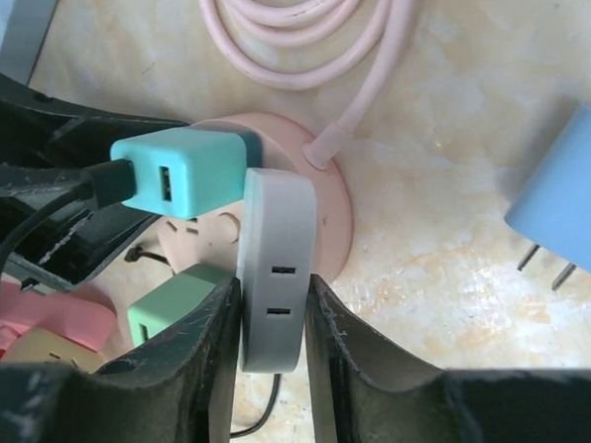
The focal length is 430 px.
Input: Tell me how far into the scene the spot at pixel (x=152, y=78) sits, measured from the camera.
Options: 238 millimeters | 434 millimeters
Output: 238 millimeters
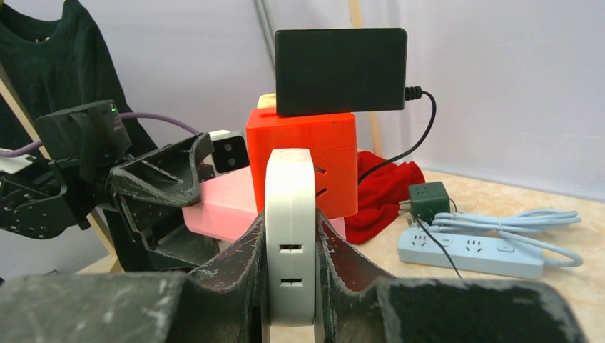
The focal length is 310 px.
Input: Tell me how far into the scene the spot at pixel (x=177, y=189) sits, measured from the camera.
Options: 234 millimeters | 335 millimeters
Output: 234 millimeters
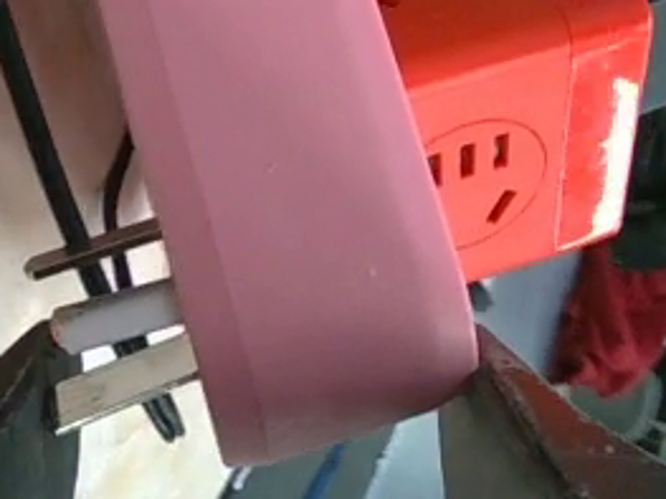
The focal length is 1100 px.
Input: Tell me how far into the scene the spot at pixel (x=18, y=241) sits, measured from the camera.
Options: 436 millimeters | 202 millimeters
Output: 202 millimeters
